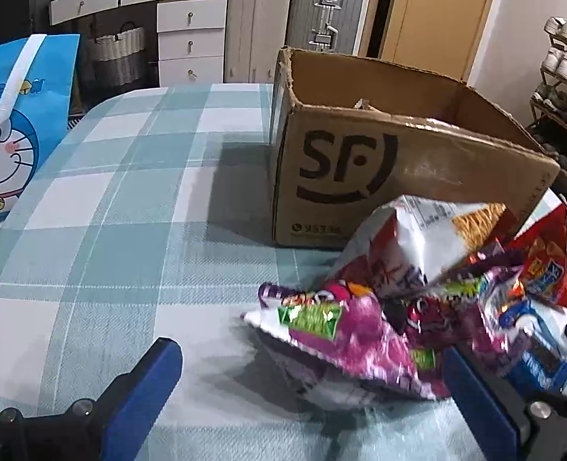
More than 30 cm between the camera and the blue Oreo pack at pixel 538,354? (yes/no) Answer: No
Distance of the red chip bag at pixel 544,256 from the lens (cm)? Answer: 20.3
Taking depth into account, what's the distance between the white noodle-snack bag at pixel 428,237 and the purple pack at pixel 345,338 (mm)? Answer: 78
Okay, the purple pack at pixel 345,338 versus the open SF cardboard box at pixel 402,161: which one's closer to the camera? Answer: purple pack
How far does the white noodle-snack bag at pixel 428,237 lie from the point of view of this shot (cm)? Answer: 16.5
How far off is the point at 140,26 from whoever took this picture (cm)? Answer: 140.6
